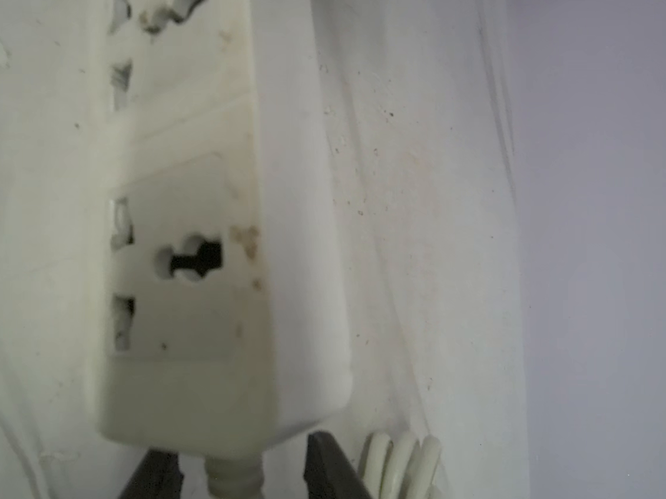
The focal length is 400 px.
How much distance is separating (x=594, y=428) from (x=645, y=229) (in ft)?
0.530

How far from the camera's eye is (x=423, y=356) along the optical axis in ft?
0.839

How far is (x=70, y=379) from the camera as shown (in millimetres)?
94

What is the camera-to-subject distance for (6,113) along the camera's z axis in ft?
0.274

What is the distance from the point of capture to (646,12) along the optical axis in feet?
1.348

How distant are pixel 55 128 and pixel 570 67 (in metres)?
0.469

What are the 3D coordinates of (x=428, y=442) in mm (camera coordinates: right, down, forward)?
(50, 101, 247)

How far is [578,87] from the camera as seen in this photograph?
43.1cm

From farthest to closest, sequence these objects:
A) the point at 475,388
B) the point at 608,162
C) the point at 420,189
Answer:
the point at 608,162 > the point at 475,388 > the point at 420,189

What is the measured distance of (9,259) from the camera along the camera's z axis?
3.27 inches

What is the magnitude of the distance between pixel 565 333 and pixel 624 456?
9.4cm

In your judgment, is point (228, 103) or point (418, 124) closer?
point (228, 103)

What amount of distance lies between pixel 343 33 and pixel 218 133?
0.165m

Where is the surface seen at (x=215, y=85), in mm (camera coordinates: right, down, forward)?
(-23, -29, 72)

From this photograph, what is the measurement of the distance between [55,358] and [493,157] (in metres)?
0.377

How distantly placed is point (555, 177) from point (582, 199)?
2.9 cm

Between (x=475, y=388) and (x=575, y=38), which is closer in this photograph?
(x=475, y=388)

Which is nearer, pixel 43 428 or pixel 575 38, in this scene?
pixel 43 428

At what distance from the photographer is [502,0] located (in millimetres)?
455

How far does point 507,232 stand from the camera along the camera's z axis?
408 mm

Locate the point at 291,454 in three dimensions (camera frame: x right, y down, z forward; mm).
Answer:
(-18, 76, 161)

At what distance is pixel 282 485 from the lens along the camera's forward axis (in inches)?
6.14

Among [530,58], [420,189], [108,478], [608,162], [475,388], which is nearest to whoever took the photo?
[108,478]
